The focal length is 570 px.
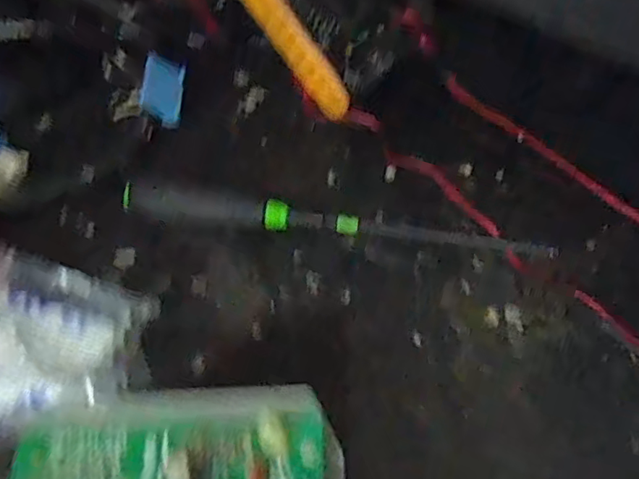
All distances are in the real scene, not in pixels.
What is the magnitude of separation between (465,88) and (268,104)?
0.440 ft

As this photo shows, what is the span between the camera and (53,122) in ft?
1.355

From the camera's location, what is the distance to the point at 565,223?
0.307 m

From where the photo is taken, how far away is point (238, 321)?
29.6 cm

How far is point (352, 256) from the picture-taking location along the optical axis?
0.313 metres

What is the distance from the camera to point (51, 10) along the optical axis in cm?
41.8

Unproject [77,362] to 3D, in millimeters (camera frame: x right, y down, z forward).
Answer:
(-117, 60, 276)

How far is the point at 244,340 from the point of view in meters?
0.289

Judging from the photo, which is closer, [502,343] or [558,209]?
[502,343]

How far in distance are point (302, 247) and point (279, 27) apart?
138 mm

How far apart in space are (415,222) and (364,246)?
0.106ft

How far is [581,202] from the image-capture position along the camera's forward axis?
306 mm

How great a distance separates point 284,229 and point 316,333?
66mm

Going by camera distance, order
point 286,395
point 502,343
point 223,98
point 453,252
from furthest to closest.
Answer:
point 223,98 > point 453,252 > point 502,343 > point 286,395

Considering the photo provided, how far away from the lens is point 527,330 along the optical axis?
27.5 cm

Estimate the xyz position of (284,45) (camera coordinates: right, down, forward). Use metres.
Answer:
(-0.021, -0.116, 0.363)

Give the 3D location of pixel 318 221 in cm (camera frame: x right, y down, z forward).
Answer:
(0.0, -0.9, 32.3)

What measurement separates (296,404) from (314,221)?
6.54 inches

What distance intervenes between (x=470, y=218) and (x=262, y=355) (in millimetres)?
134

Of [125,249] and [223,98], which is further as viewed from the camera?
[223,98]

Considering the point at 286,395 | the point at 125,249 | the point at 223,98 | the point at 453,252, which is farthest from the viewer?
the point at 223,98

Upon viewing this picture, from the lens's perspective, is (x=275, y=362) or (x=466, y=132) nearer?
(x=275, y=362)

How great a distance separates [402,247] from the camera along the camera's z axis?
1.021 feet
